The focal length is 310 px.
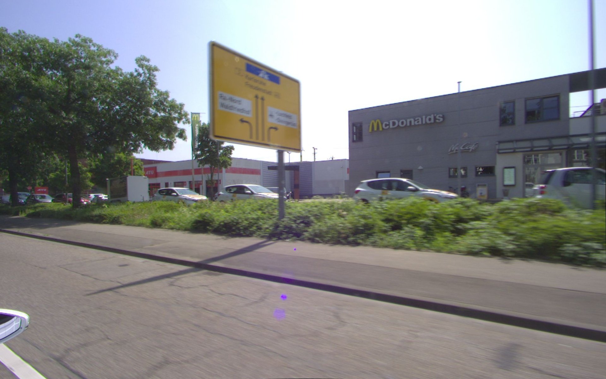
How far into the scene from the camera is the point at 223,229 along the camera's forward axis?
10.6 meters

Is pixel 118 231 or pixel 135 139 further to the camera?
pixel 135 139

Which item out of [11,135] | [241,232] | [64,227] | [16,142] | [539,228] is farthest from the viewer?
[16,142]

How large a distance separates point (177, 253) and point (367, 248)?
15.7 ft

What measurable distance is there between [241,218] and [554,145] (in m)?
19.2

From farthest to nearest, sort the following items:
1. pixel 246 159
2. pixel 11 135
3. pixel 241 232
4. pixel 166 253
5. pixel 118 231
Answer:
pixel 246 159
pixel 11 135
pixel 118 231
pixel 241 232
pixel 166 253

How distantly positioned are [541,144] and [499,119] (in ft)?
9.78

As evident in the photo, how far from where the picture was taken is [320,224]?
9151mm

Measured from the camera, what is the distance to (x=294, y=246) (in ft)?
26.9

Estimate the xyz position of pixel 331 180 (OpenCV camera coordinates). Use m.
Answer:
(5.25, -2.73, 58.24)

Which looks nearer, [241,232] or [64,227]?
[241,232]

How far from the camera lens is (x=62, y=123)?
2103cm

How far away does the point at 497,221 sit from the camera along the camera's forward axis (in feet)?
24.8

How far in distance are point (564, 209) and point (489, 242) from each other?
7.05 feet

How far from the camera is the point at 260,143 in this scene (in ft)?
28.9

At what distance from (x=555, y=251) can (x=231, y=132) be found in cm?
748

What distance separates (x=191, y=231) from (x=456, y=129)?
66.2 feet

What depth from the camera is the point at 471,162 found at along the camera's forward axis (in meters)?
22.5

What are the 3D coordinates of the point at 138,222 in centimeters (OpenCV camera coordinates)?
(-733, 116, 1376)

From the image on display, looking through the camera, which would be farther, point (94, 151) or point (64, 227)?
point (94, 151)

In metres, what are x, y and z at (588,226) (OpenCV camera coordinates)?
(5.73, 0.60, 6.23)

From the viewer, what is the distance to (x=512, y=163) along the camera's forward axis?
21101 mm

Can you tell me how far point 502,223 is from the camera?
7440 mm
